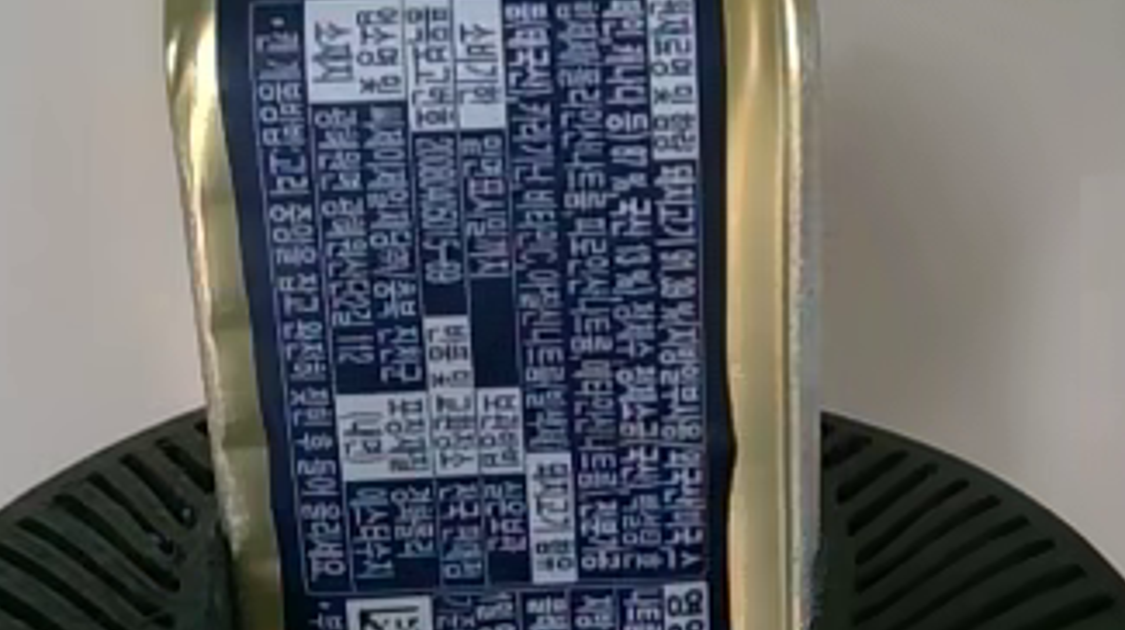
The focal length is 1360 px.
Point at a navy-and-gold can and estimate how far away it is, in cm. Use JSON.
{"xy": [493, 150], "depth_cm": 9.7}
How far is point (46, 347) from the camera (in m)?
0.185
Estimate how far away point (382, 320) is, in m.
0.100
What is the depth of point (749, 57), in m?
0.096
